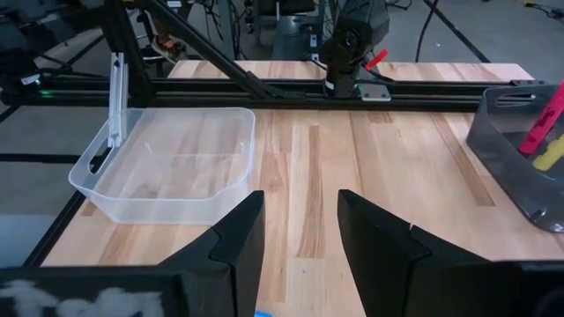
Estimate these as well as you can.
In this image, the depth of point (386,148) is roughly 442 millimetres.
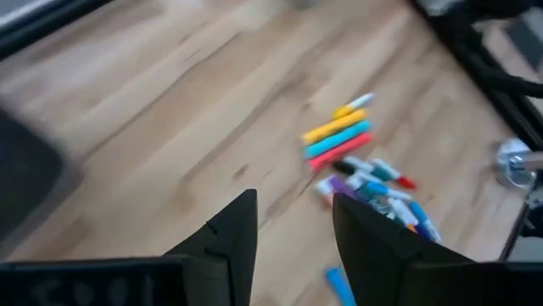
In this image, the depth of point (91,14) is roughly 343 millimetres.
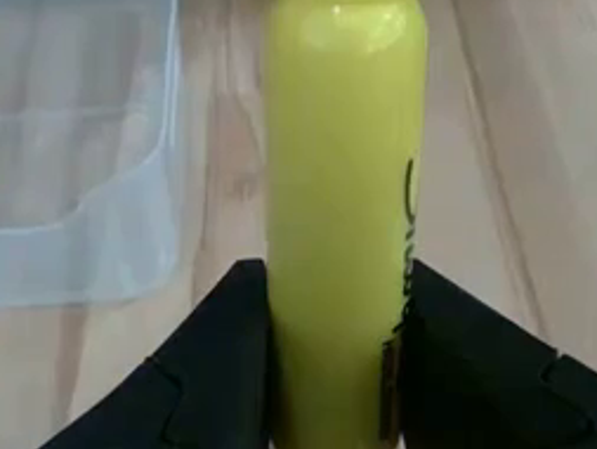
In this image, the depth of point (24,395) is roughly 304 millimetres.
